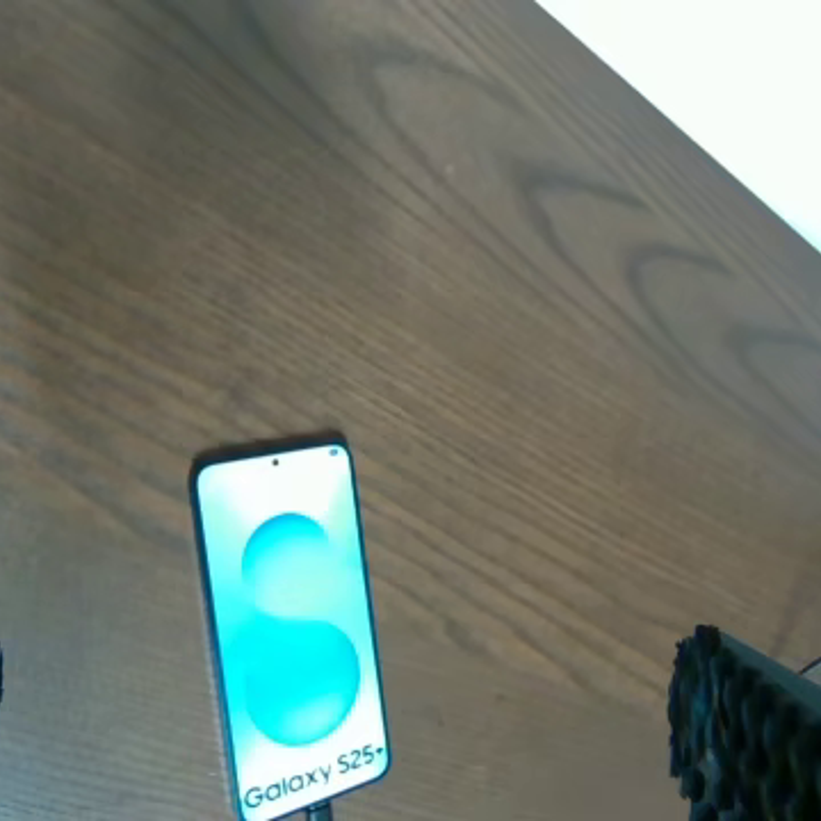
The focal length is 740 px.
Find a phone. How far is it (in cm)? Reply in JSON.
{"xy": [274, 498], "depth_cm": 32.2}
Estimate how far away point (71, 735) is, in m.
0.287
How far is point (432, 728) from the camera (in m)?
0.364
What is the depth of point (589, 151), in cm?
43.3
